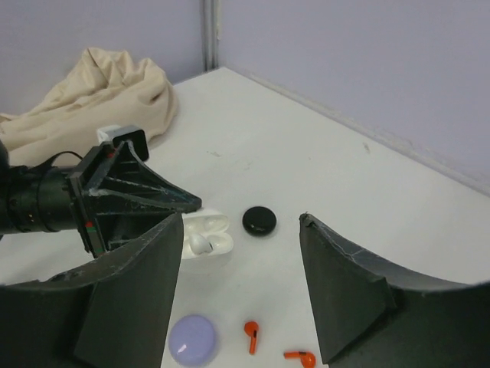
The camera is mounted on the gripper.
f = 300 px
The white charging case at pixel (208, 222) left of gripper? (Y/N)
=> Y
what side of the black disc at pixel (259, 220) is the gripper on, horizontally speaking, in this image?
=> left
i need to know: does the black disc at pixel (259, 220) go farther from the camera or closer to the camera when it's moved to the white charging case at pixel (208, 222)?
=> closer
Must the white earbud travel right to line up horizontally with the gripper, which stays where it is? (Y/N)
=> Y
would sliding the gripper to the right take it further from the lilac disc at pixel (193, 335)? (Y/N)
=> Y
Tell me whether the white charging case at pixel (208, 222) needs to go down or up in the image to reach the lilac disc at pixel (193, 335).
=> down
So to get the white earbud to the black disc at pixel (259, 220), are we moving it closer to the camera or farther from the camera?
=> farther
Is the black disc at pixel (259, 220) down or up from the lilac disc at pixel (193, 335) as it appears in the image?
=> up
